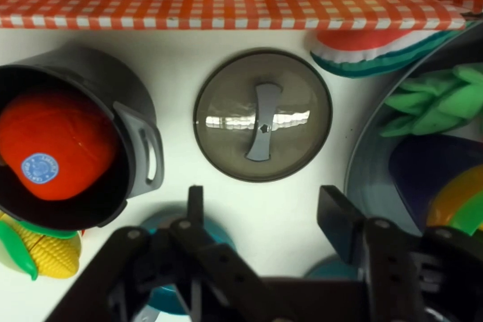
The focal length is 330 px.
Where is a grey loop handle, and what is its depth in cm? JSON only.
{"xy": [144, 137], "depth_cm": 20.0}
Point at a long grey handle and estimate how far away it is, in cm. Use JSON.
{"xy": [269, 91], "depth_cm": 25.9}
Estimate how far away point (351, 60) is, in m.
0.219
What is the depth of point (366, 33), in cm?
19.9
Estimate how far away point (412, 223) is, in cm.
30.4
